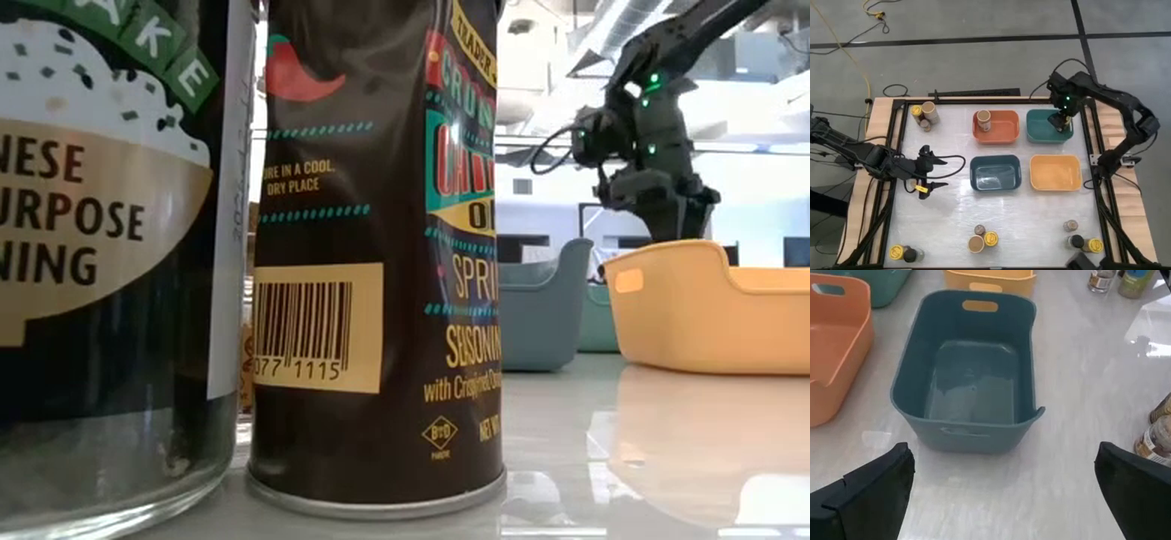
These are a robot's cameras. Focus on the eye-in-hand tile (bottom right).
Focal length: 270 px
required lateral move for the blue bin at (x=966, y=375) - left
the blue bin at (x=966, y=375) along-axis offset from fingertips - 10.3 in
